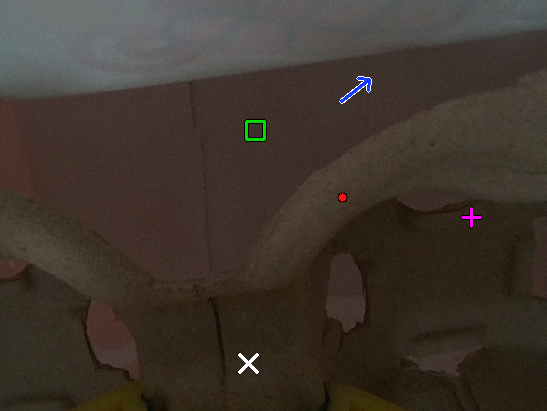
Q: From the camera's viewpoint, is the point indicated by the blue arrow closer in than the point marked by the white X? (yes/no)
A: no
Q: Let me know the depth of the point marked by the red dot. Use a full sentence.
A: From the lens, the point marked by the red dot is about 69 millimeters away.
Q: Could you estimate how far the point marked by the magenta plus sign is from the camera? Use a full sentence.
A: In camera coordinates, the point marked by the magenta plus sign has a depth of 98 millimeters.
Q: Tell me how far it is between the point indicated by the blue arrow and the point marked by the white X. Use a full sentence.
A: In the real scene, the point indicated by the blue arrow and the point marked by the white X are separated by 118 millimeters, point to point.
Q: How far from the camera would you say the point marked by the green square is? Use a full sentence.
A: The range from the camera to the point marked by the green square is 172 millimeters.
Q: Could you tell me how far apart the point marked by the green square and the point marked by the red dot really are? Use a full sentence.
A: The estimated distance from the point marked by the red dot to the point marked by the green square is 108 millimeters.
